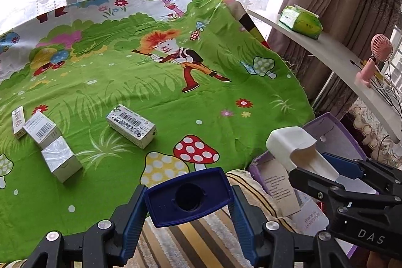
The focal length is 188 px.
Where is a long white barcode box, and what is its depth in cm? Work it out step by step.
Position in the image: (130, 125)
Endpoints: (123, 136), (138, 114)
Apparent size = √((138 − 123)² + (136 − 114)²) = 27 px
Actual size ≈ 3.7 cm
Distance = focal length × actual size ÷ apparent size = 188 × 3.7 ÷ 27 = 25.8 cm
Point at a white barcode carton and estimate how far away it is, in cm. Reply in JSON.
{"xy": [39, 131], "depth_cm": 20.7}
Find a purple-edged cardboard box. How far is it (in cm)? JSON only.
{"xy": [330, 133], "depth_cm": 37.5}
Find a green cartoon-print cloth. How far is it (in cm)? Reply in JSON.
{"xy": [129, 81], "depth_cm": 34.7}
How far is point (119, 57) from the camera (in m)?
0.40
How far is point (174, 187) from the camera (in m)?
0.10
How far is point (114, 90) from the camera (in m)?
0.32
